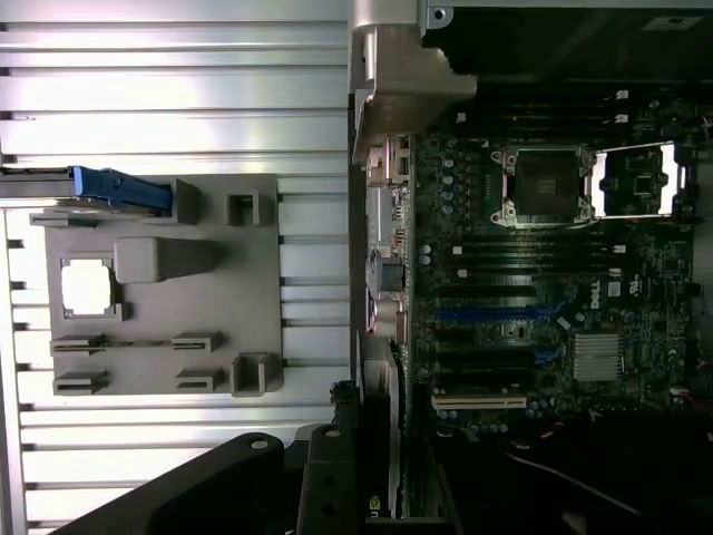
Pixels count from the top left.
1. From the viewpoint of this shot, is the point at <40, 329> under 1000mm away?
Yes
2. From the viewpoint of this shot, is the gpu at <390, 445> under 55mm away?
No
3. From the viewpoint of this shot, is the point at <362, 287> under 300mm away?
No
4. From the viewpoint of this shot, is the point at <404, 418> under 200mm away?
Yes
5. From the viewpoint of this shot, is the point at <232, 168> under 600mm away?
Yes
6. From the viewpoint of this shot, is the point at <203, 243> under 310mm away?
No
